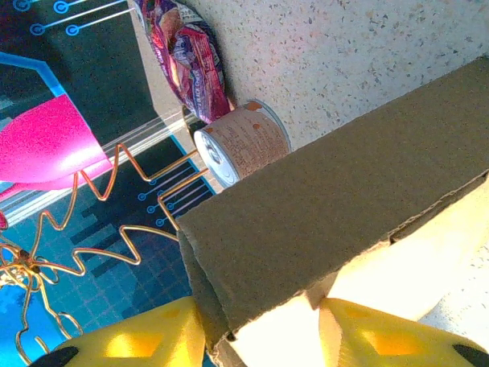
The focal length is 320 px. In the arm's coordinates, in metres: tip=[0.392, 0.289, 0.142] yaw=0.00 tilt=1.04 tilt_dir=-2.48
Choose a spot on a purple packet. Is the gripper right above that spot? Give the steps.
Purple packet: at (193, 64)
Where the gripper would land: (263, 313)
Gap right in the image ≈ -0.225 m
Gap up in the image ≈ -0.083 m (measured parallel to the ground, though from here the point appears above the landing spot)
Image right, in the arm's axes = (cos(yaw), sin(yaw)) = (cos(0.00), sin(0.00)) = (1.000, 0.000)
Image up, in the arm's axes = (-sin(yaw), cos(yaw)) = (0.000, 1.000)
Move = gap right × image right + gap up × image up = -0.225 × (1.000, 0.000) + (-0.083) × (0.000, 1.000) = (-0.225, -0.083) m
Target = tip + move = (0.392, 0.289) + (-0.225, -0.083) = (0.167, 0.206) m
Distance to move = √((-0.225)² + (-0.083)²) = 0.240 m
Lined up (within 0.02 m)? 0.240 ≥ 0.02, so no
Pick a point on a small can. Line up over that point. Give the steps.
Small can: at (242, 145)
Where the gripper would land: (263, 313)
Gap right in the image ≈ -0.140 m
Gap up in the image ≈ -0.112 m (measured parallel to the ground, though from here the point appears above the landing spot)
Image right, in the arm's axes = (cos(yaw), sin(yaw)) = (cos(0.00), sin(0.00)) = (1.000, 0.000)
Image up, in the arm's axes = (-sin(yaw), cos(yaw)) = (0.000, 1.000)
Move = gap right × image right + gap up × image up = -0.140 × (1.000, 0.000) + (-0.112) × (0.000, 1.000) = (-0.140, -0.112) m
Target = tip + move = (0.392, 0.289) + (-0.140, -0.112) = (0.252, 0.177) m
Distance to move = √((-0.140)² + (-0.112)²) = 0.179 m
Already lined up (within 0.02 m)? 0.179 ≥ 0.02, so no
